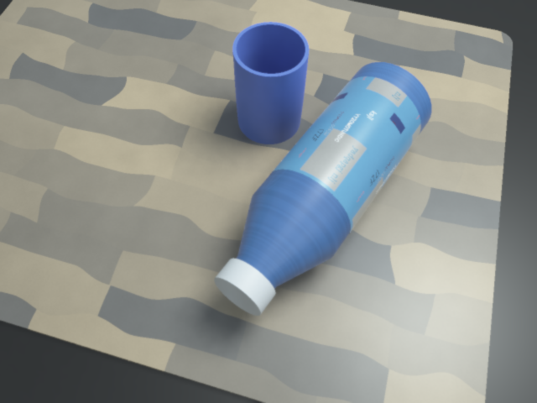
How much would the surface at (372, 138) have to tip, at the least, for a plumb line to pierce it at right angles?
25°
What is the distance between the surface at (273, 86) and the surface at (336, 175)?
69 millimeters
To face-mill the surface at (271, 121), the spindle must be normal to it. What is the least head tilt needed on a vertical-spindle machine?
89°
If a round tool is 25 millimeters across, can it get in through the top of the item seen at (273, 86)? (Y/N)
Y
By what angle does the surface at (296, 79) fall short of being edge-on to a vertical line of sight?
0°
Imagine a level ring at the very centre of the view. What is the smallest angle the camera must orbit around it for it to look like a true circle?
30°
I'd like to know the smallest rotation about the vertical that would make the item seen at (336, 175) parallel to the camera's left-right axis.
55°
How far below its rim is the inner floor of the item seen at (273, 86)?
61 millimeters
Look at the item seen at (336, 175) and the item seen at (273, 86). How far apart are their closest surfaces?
17 millimeters
